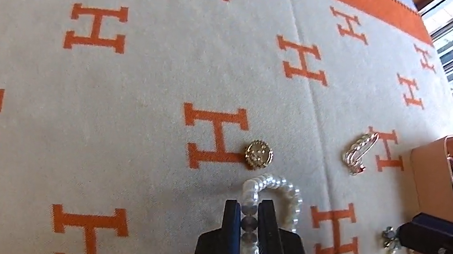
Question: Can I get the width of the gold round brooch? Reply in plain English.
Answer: It's about 0.021 m across.

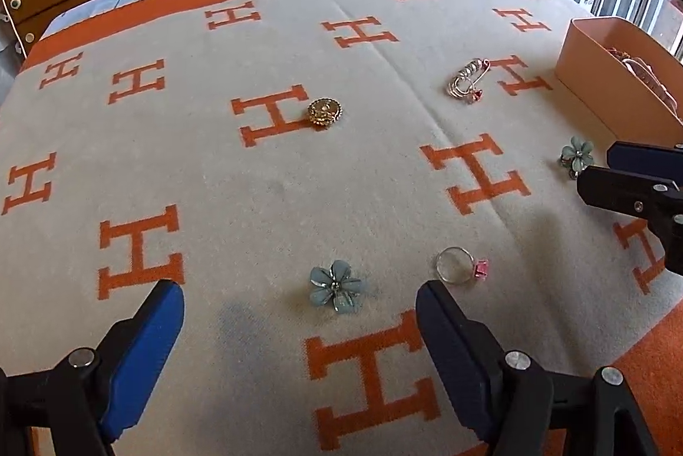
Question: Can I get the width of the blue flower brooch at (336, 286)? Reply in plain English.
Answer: It's about 0.020 m across.

